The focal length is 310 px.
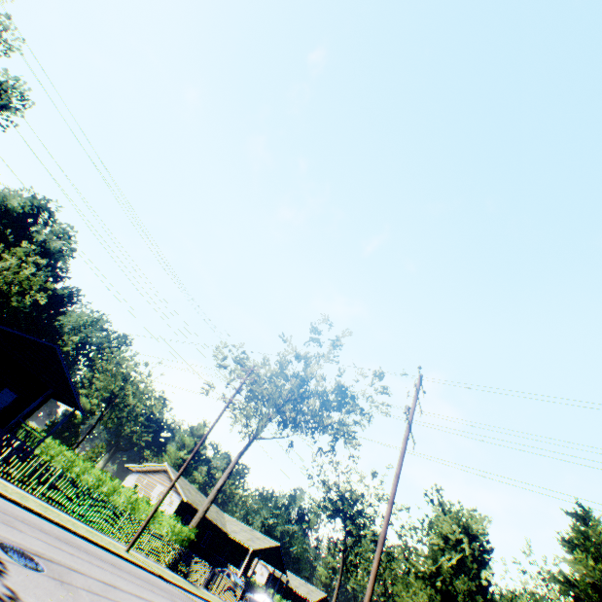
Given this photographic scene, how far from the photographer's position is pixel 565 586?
86.7 feet

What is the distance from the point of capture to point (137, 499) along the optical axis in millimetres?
24161

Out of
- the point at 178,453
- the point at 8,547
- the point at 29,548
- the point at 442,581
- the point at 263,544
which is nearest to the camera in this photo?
the point at 8,547

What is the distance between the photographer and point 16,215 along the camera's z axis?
230 ft

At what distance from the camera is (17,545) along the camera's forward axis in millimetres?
7266

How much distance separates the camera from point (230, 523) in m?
43.9

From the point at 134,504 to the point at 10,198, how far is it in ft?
250

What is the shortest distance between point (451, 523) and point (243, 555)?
4555 cm

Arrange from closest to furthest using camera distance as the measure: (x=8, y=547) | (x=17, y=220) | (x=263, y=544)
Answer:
1. (x=8, y=547)
2. (x=263, y=544)
3. (x=17, y=220)

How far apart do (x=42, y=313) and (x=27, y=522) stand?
7149 cm

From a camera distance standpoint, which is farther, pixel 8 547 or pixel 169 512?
pixel 169 512

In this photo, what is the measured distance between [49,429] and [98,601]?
304ft

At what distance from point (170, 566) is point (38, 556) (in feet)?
55.3

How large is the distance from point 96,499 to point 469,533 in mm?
17449

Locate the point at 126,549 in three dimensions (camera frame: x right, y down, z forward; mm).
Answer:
(-8550, 12236, 15464)

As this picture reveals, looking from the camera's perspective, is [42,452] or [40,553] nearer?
[40,553]

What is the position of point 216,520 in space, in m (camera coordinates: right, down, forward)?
(-10.58, 27.52, 39.27)

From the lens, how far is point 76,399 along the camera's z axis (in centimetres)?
2436

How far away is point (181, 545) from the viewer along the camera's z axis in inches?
819

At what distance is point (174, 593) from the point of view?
14.0 metres

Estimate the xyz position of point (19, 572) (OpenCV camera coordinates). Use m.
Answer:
(-5.30, 5.12, 5.96)

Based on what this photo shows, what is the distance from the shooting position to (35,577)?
6207mm

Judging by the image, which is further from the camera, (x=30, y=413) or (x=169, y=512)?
(x=169, y=512)
